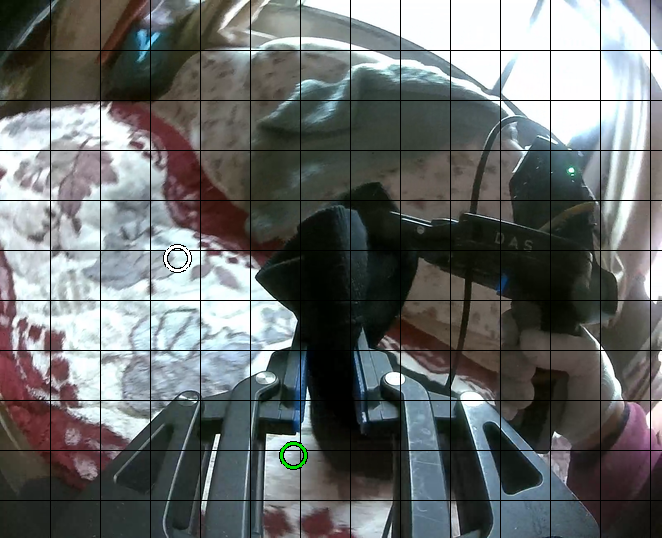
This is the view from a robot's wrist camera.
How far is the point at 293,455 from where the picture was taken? 171 mm.
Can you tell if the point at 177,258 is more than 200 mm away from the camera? Yes.
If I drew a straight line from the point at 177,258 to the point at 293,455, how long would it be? 282 mm.
